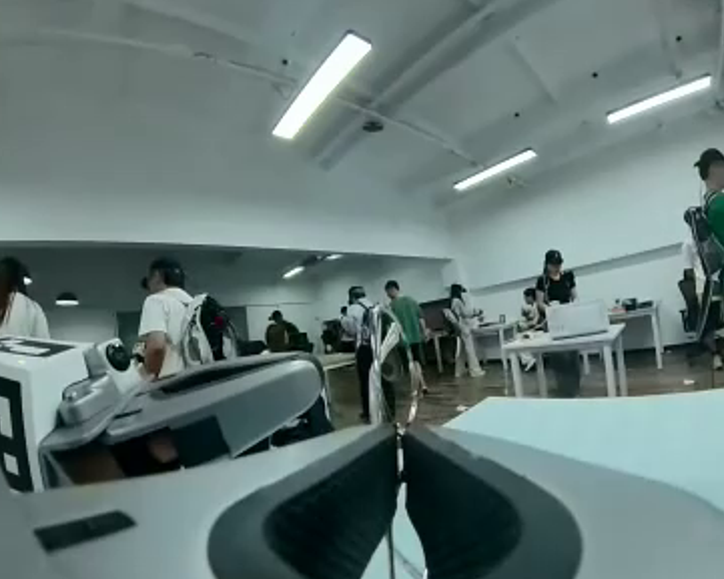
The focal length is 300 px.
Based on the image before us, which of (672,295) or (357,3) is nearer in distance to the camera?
(357,3)

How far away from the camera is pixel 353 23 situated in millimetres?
2142

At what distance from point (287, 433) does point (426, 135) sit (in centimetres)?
332.8

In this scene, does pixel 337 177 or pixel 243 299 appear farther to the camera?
pixel 243 299

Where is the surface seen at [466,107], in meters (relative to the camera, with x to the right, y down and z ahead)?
(1.191, -2.169, 3.098)

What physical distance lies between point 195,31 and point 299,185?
206.4cm

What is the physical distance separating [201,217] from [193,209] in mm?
118

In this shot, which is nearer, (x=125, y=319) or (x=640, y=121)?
(x=640, y=121)

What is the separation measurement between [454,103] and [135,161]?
3.496 meters

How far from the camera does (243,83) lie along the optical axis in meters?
2.620

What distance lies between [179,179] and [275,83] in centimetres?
142.3

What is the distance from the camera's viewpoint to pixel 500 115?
320.8 centimetres

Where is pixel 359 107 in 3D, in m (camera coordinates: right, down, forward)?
(-0.047, -1.566, 2.366)

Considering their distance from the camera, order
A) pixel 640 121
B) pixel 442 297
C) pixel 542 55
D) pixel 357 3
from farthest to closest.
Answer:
pixel 442 297 > pixel 640 121 > pixel 542 55 > pixel 357 3

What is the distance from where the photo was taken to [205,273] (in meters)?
4.457

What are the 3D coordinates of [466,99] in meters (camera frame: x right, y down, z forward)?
(1.149, -2.192, 2.971)

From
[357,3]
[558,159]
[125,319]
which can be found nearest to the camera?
[357,3]

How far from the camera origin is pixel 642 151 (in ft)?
9.085

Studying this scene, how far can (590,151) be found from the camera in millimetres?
3301

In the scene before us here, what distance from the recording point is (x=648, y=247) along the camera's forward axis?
113.02 inches

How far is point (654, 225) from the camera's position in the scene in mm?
2776

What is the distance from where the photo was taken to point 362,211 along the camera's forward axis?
167.70 inches

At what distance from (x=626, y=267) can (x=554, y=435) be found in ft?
13.246
